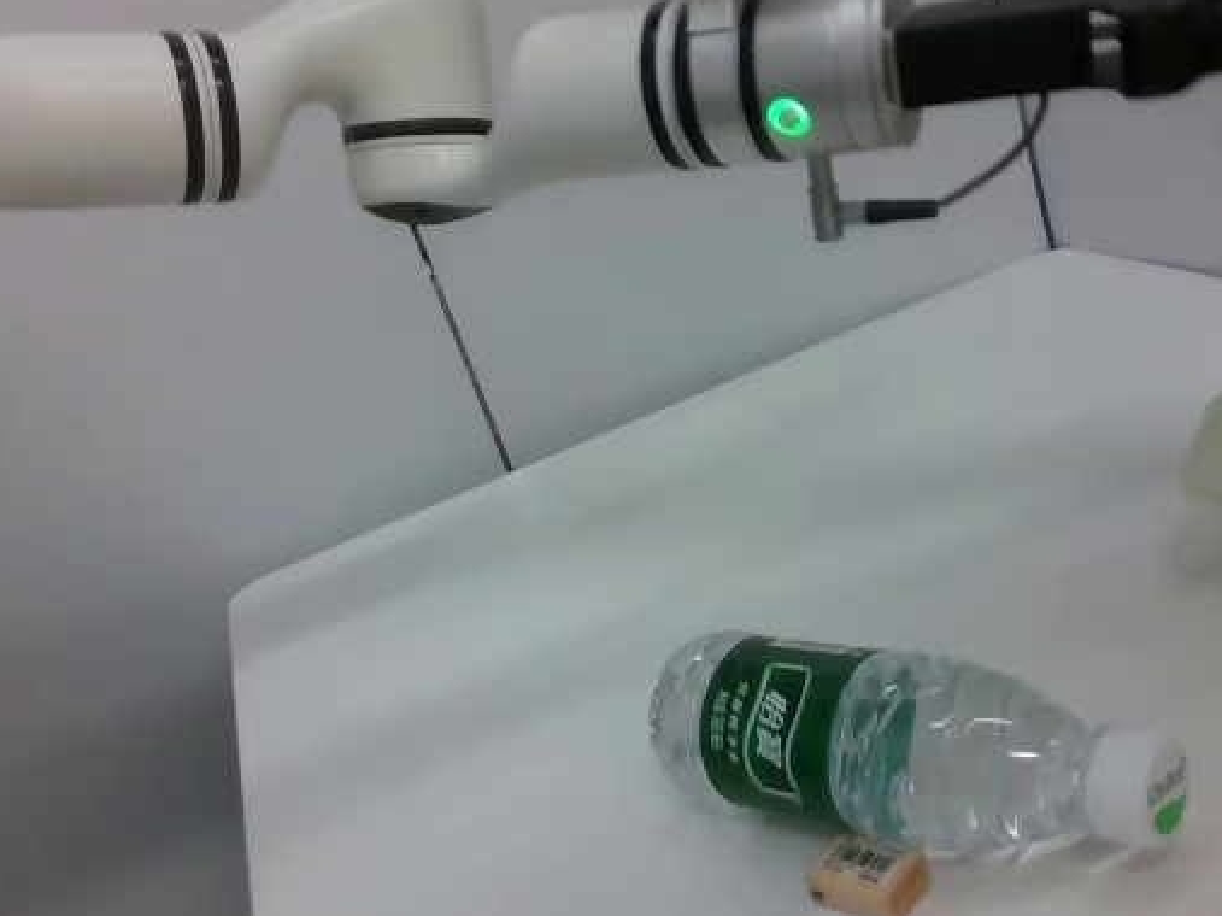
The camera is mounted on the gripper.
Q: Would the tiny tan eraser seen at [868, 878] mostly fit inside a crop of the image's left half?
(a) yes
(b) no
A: (b) no
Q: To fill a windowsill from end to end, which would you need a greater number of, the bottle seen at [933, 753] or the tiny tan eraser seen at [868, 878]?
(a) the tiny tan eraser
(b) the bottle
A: (a) the tiny tan eraser
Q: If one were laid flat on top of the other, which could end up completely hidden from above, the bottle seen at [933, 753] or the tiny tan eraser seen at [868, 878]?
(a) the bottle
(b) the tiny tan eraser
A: (b) the tiny tan eraser
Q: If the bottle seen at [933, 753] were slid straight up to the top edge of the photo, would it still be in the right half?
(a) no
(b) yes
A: (b) yes
